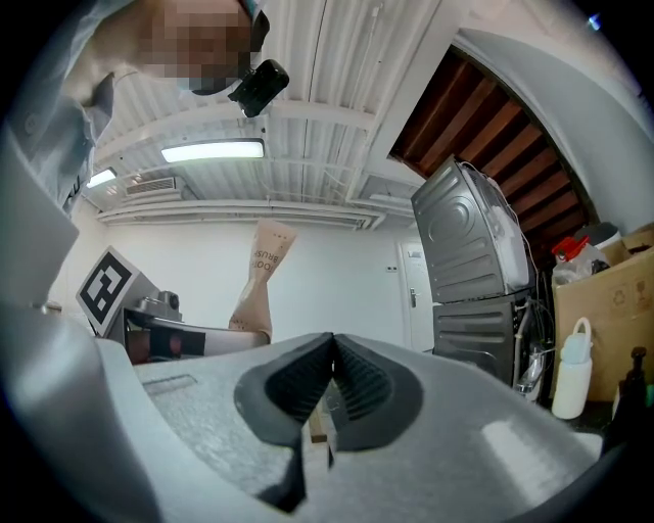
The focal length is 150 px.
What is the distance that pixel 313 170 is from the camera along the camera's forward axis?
6.300 feet

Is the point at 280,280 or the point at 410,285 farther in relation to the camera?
the point at 410,285

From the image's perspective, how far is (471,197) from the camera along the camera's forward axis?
632 millimetres

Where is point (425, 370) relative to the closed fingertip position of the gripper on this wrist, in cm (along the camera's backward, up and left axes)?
(5.3, 0.1, -4.9)

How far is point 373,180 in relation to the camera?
2044 mm

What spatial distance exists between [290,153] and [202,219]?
1.870m

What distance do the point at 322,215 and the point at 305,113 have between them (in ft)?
4.563

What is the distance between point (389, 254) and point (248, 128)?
2.734 meters

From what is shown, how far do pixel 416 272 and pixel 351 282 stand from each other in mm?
1287

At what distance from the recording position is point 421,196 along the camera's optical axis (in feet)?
3.340

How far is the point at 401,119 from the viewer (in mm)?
1050

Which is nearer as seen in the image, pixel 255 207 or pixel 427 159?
pixel 427 159

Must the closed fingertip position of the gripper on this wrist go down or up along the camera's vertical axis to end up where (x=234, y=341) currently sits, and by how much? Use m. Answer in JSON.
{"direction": "down", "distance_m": 0.020}

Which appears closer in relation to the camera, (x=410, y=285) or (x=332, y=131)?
(x=332, y=131)

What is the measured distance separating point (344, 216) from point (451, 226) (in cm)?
172.1

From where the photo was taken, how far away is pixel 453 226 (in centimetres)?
76.4

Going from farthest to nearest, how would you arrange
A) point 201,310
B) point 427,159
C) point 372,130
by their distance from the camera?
point 201,310 → point 427,159 → point 372,130

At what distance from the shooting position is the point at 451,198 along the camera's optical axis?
0.765 m

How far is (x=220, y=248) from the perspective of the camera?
2143 mm

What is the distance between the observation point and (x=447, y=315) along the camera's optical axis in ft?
2.512

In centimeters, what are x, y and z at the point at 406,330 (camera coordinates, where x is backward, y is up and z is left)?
(-225.3, -123.7, -122.1)

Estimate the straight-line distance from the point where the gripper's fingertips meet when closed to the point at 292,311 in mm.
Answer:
2163

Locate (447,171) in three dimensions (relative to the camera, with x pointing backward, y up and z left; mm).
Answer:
(-767, 530, -723)

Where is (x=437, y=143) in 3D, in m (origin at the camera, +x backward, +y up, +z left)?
(-1.193, 1.148, -1.087)

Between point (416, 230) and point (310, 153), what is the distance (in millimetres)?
2497

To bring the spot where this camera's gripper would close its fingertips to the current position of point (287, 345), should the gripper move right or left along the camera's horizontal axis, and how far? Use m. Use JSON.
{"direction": "left", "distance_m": 0.018}

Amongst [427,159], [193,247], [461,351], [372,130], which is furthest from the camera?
[193,247]
